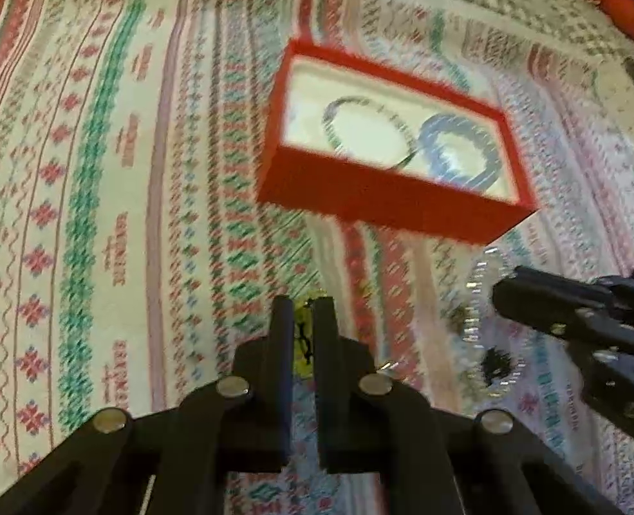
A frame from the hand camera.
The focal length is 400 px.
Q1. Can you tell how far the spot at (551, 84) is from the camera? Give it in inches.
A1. 16.3

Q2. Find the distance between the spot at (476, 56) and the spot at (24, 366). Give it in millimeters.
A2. 499

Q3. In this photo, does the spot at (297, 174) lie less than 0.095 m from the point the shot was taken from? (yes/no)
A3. No.

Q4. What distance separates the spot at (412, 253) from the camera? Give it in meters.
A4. 0.250

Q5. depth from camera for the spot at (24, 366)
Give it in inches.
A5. 6.1

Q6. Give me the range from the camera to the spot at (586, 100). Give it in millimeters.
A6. 429

